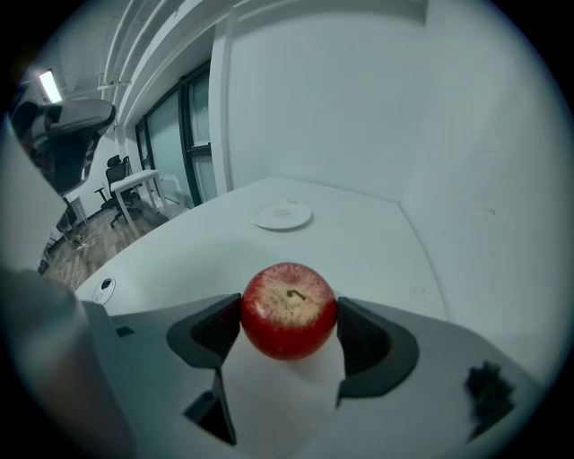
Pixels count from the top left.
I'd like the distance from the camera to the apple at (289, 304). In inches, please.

Roughly 3 in from the viewpoint.

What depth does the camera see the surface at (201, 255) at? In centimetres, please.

I'd say 21 cm.

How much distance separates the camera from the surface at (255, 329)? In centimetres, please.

7 cm.

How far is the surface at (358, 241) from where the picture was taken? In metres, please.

About 0.26 m.

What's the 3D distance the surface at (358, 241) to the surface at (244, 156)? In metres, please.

Straight line: 0.72 m.

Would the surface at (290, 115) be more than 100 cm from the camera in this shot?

nope

